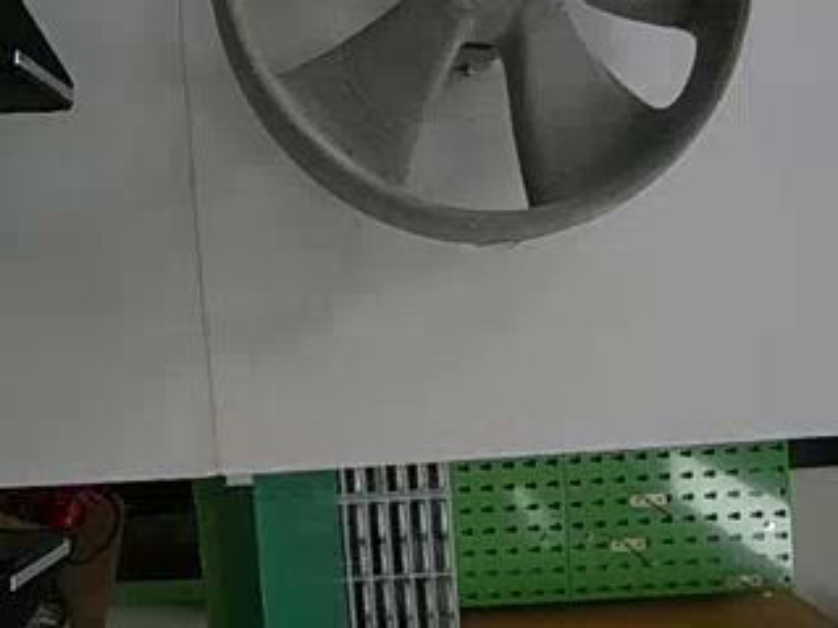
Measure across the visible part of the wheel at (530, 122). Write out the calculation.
Real span ≈ 23.4 cm
Edge pixels: (264, 122), (705, 122)
Apparent span = 705 - 264 = 441 px
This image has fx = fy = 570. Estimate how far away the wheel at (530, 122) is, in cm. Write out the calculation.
Depth = focal length * real span / apparent span = 570 * 23.4 / 441 = 30.2 cm
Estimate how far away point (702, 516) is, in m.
1.248
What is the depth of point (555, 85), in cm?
30.6
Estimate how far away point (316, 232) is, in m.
0.405
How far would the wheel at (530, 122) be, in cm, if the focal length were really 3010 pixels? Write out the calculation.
Depth = focal length * real span / apparent span = 3010 * 23.4 / 441 = 159.7 cm
